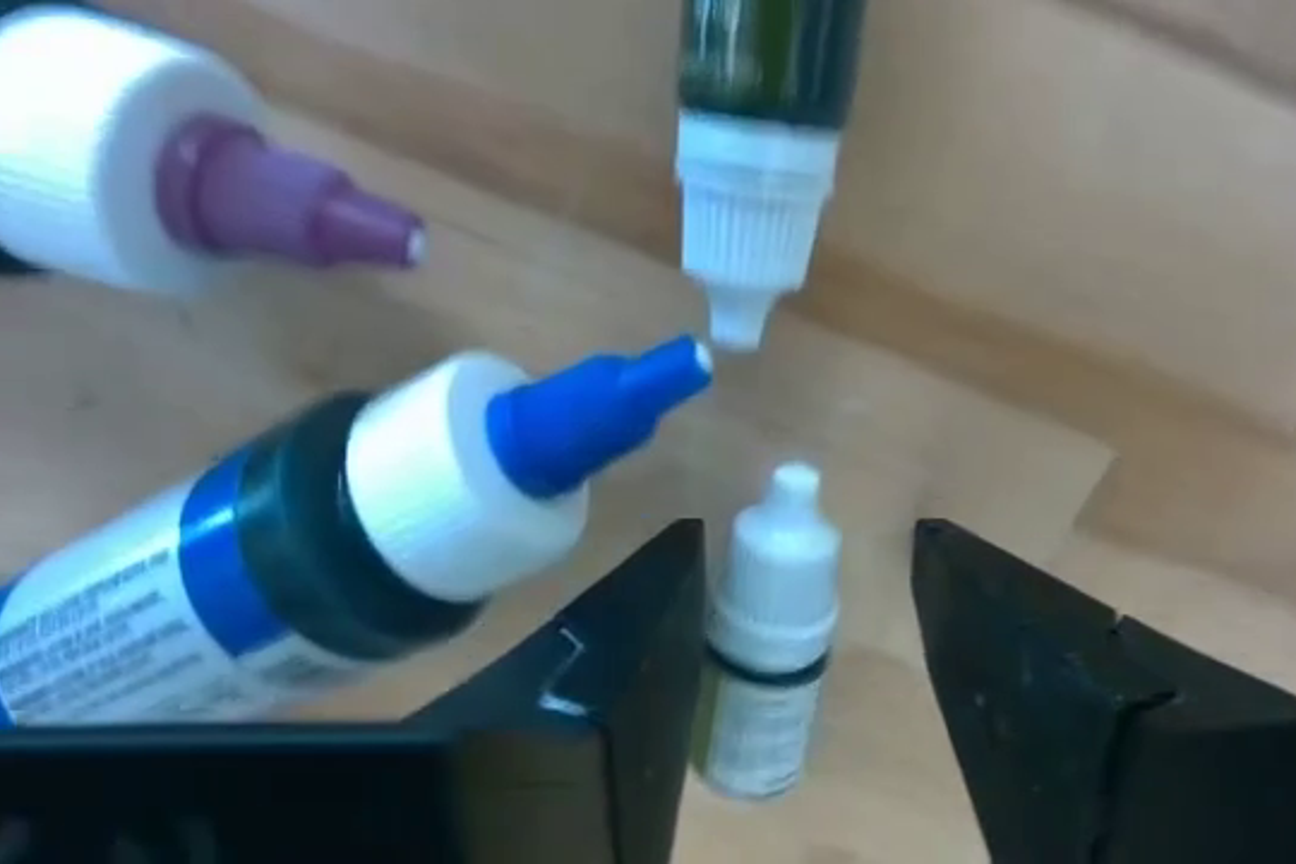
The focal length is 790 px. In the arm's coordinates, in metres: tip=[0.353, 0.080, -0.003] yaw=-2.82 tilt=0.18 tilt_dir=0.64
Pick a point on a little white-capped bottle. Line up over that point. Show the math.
Little white-capped bottle: at (762, 627)
Spot straight below the gripper: (830, 562)
Offset right in the image ≈ -0.008 m
Offset up in the image ≈ -0.004 m
Image right, in the arm's axes = (cos(yaw), sin(yaw)) = (cos(-2.82), sin(-2.82)) = (-0.949, -0.316)
Image up, in the arm's axes = (-sin(yaw), cos(yaw)) = (0.316, -0.949)
Move = offset right · image right + offset up · image up = -0.008 · (-0.949, -0.316) + (-0.004) · (0.316, -0.949) = (0.006, 0.006) m
Target = tip + move = (0.353, 0.080) + (0.006, 0.006) = (0.359, 0.086) m
Length of the move = √(0.006² + 0.006²) = 0.008 m
Lined up to begin with (within 0.02 m)? 0.008 < 0.02, so yes
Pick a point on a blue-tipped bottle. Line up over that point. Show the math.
Blue-tipped bottle: at (301, 565)
Spot straight below the gripper: (830, 562)
Offset right in the image ≈ -0.054 m
Offset up in the image ≈ 0.014 m
Image right, in the arm's axes = (cos(yaw), sin(yaw)) = (cos(-2.82), sin(-2.82)) = (-0.949, -0.316)
Image up, in the arm's axes = (-sin(yaw), cos(yaw)) = (0.316, -0.949)
Move = offset right · image right + offset up · image up = -0.054 · (-0.949, -0.316) + 0.014 · (0.316, -0.949) = (0.056, 0.004) m
Target = tip + move = (0.353, 0.080) + (0.056, 0.004) = (0.409, 0.084) m
Length of the move = √(0.056² + 0.004²) = 0.056 m
Lined up to begin with (within 0.02 m)? 0.056 ≥ 0.02, so no
